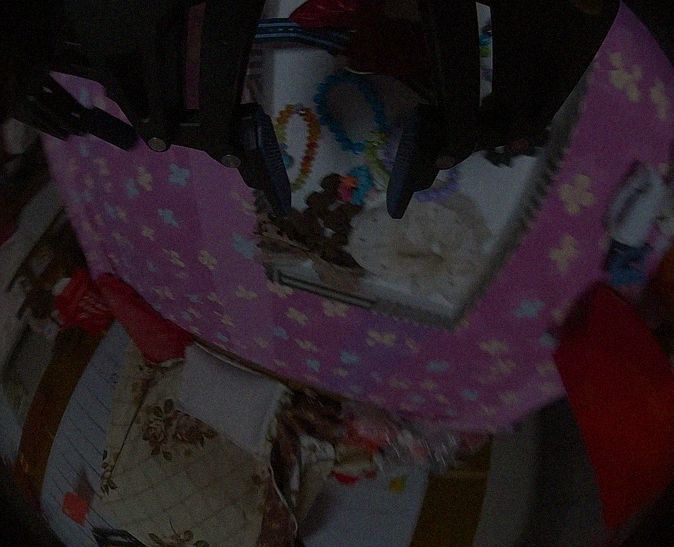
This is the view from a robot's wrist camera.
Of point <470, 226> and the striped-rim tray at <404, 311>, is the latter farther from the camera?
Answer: Yep.
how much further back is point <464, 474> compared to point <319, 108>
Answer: 63.6 centimetres.
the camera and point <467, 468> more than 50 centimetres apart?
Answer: Yep.
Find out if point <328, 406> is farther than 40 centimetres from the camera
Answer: Yep.
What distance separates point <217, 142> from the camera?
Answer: 6.6 centimetres.
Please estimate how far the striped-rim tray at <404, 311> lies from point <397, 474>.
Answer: 79.8 centimetres.
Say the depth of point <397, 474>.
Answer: 69.2 centimetres.
